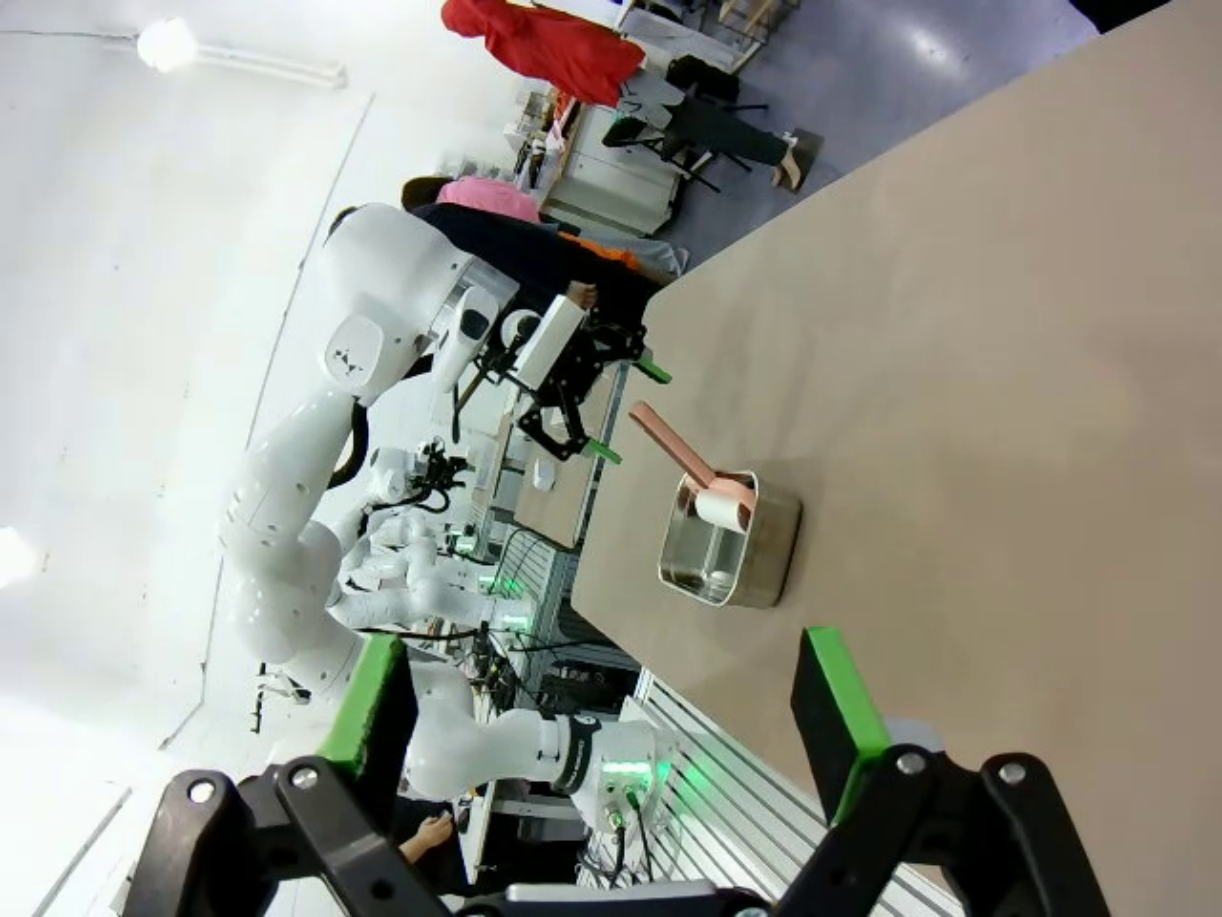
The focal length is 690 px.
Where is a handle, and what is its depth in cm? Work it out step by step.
Location: (646, 419)
Edges: (633, 405), (710, 482)
Span in the image = sqrt((710 - 633)^2 + (482 - 405)^2) = 109 px
True span ≈ 10.5 cm
Depth = focal length * true span / span in the image = 690 * 10.5 / 109 = 66.5 cm
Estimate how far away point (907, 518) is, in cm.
48.0
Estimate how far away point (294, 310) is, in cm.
370.4
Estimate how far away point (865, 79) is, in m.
2.28
